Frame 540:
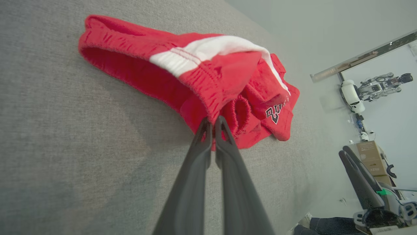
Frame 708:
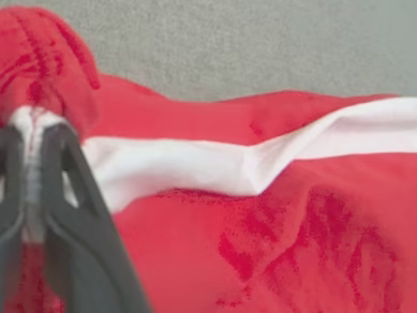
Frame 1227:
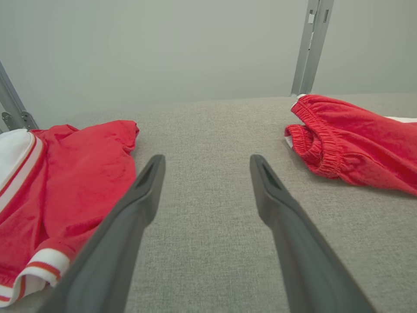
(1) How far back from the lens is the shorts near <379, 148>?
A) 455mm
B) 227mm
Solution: B
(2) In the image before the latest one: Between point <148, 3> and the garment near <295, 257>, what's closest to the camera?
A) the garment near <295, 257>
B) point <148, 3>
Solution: A
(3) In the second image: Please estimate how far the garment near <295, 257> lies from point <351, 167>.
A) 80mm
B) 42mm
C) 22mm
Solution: B
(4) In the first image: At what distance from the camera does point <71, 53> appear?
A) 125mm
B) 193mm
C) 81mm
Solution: A
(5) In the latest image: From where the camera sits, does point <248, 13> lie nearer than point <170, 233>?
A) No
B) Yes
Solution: A
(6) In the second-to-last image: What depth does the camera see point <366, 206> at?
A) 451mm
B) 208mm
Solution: B
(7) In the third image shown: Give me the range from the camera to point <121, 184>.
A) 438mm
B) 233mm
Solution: B
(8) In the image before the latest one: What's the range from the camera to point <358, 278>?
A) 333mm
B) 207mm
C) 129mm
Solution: B
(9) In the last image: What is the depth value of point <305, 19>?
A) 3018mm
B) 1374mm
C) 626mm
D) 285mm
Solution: C
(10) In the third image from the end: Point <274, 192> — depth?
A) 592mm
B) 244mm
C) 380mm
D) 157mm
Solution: B
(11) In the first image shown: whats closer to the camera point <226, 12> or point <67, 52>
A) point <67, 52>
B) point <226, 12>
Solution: A
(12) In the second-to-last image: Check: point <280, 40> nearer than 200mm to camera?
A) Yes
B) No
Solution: B
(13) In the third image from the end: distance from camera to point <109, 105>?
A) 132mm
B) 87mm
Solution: A
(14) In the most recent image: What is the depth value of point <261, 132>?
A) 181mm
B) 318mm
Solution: B
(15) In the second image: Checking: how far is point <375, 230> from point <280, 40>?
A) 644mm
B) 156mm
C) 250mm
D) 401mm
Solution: B
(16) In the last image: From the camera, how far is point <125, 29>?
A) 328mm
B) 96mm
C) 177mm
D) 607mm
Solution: D
